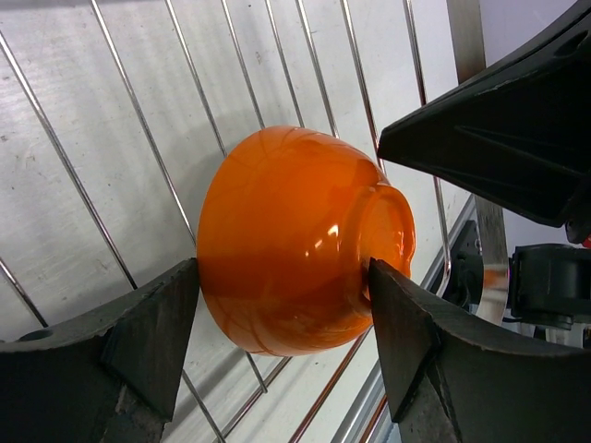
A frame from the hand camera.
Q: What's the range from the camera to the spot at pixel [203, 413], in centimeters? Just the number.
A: 18.0
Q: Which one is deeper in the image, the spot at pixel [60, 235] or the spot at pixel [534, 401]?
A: spot at pixel [60, 235]
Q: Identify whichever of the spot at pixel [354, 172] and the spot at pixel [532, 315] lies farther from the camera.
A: spot at pixel [532, 315]
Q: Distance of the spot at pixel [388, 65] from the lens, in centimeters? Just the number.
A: 33.3
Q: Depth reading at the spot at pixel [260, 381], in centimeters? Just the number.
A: 19.9
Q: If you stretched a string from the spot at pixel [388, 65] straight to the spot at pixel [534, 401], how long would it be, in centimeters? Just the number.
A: 33.3
